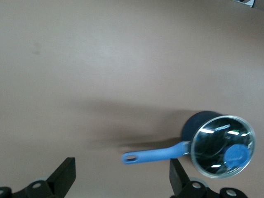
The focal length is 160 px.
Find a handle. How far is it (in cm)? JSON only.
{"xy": [155, 154], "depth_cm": 37.7}
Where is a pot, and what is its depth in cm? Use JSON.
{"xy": [194, 125], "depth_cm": 43.5}
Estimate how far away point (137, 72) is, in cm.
44.3
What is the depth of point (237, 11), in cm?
44.2
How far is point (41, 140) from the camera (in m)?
0.448
